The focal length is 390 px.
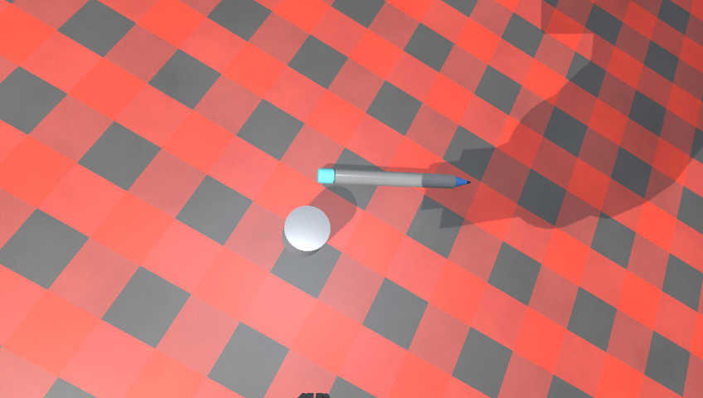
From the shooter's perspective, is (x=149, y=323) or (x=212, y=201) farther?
(x=212, y=201)

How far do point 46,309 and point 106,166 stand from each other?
0.247ft

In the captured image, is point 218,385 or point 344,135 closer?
point 218,385

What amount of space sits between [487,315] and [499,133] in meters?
0.12

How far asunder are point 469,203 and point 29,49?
0.27 m

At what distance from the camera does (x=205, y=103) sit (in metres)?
0.23

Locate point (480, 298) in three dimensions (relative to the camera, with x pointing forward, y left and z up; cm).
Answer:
(23.5, -7.7, -6.0)

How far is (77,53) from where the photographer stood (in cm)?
22.2

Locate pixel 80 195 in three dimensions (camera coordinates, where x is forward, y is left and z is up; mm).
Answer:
(202, 140, 2)

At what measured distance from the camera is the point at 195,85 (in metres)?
0.23

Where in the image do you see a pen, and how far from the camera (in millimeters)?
(389, 178), 233 millimeters

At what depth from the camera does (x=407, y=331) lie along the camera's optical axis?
220mm

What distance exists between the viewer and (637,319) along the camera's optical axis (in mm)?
254

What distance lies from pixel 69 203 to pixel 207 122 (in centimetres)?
8.2

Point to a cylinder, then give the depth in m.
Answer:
(305, 230), 0.200 m

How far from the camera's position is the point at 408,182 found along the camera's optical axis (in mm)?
236

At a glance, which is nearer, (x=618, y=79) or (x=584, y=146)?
(x=584, y=146)

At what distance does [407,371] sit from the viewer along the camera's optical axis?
214 mm

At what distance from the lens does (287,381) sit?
200 mm
